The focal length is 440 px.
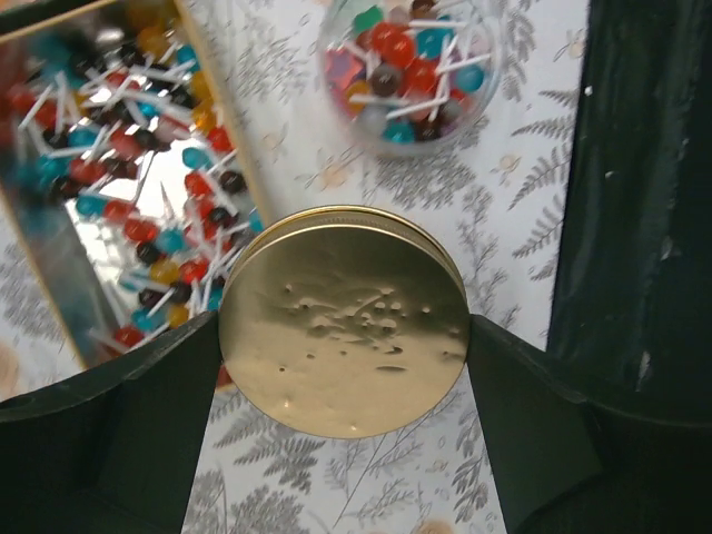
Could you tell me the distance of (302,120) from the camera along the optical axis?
0.823ft

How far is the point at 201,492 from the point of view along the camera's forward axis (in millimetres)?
289

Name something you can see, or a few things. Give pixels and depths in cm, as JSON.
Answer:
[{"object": "round gold lid", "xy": [344, 317], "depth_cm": 13.7}]

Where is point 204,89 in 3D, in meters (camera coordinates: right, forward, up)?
(-0.077, 0.232, 0.097)

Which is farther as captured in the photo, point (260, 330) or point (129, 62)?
point (129, 62)

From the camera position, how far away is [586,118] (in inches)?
10.17

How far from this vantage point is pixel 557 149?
0.847ft

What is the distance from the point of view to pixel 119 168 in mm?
242

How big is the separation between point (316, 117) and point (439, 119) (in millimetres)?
77

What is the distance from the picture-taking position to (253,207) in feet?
0.829

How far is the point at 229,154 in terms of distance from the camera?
0.242 metres

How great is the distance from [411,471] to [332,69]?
0.251m

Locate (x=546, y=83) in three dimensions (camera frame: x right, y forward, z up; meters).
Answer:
(0.116, 0.252, 0.109)

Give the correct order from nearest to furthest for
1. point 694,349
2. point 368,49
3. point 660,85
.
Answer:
1. point 368,49
2. point 660,85
3. point 694,349

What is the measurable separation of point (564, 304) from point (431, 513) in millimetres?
168

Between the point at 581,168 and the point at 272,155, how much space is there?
187 mm

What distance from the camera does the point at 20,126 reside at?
23.4cm

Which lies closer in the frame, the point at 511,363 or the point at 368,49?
the point at 511,363
